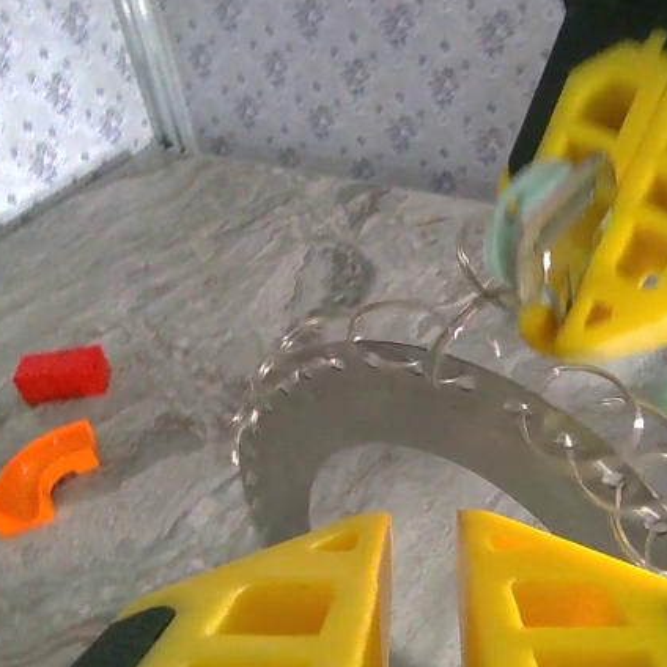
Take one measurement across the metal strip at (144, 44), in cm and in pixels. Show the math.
Actual size ≈ 5.4 cm
Edge pixels: (129, 49), (168, 38)
Apparent size = √((168 − 129)² + (49 − 38)²) = 41 px
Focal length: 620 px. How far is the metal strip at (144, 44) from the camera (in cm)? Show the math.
Distance from the camera = focal length × actual size / apparent size = 620 × 5.4 / 41 = 81.7 cm
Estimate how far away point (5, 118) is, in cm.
68.6
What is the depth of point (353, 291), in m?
0.582
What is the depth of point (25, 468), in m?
0.413
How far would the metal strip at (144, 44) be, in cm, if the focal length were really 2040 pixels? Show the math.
Distance from the camera = focal length × actual size / apparent size = 2040 × 5.4 / 41 = 268.7 cm
